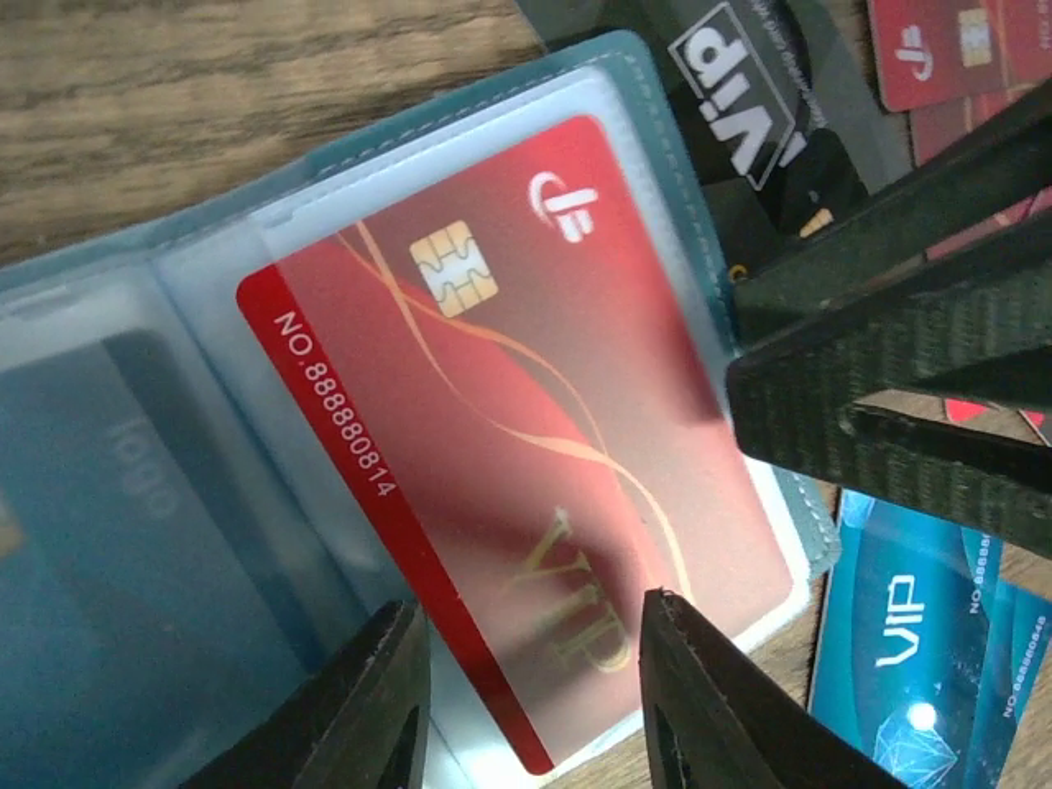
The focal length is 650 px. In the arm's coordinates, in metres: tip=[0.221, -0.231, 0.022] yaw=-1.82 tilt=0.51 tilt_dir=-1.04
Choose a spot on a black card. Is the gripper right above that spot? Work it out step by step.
Black card: pixel (786, 132)
Spot straight below the gripper: (534, 631)
Offset right in the picture ≈ 0.056 m
Offset up in the picture ≈ 0.082 m
Picture right, in the arm's axes = (cos(yaw), sin(yaw)) = (cos(-1.82), sin(-1.82)) = (-0.247, -0.969)
Picture up, in the arm's axes = (-sin(yaw), cos(yaw)) = (0.969, -0.247)
Move = offset right × picture right + offset up × picture up = 0.056 × (-0.247, -0.969) + 0.082 × (0.969, -0.247) = (0.066, -0.075) m
Target = tip + move = (0.221, -0.231) + (0.066, -0.075) = (0.287, -0.306) m
Length of the move = √(0.066² + (-0.075)²) = 0.100 m
Lined up (within 0.02 m)? 0.100 ≥ 0.02, so no
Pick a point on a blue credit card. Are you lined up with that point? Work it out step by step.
Blue credit card: pixel (932, 645)
Spot straight below the gripper: (534, 631)
Offset right in the picture ≈ 0.104 m
Offset up in the picture ≈ -0.027 m
Picture right, in the arm's axes = (cos(yaw), sin(yaw)) = (cos(-1.82), sin(-1.82)) = (-0.247, -0.969)
Picture up, in the arm's axes = (-sin(yaw), cos(yaw)) = (0.969, -0.247)
Move = offset right × picture right + offset up × picture up = 0.104 × (-0.247, -0.969) + (-0.027) × (0.969, -0.247) = (-0.052, -0.094) m
Target = tip + move = (0.221, -0.231) + (-0.052, -0.094) = (0.169, -0.325) m
Length of the move = √((-0.052)² + (-0.094)²) = 0.107 m
Lined up (within 0.02 m)? 0.107 ≥ 0.02, so no
